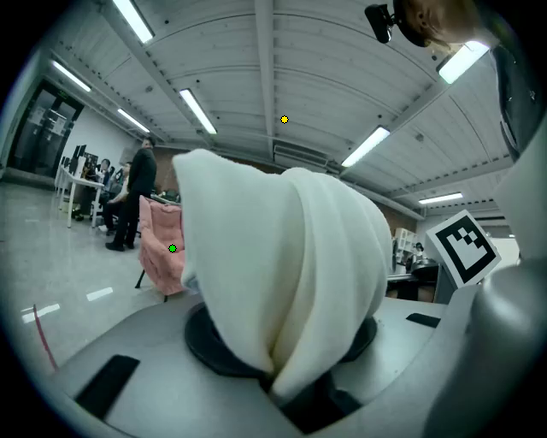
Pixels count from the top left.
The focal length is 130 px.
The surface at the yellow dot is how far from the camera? Depth: 2.08 metres.
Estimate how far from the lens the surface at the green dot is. Around 1.04 metres.
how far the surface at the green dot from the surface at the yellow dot Around 2.66 metres.
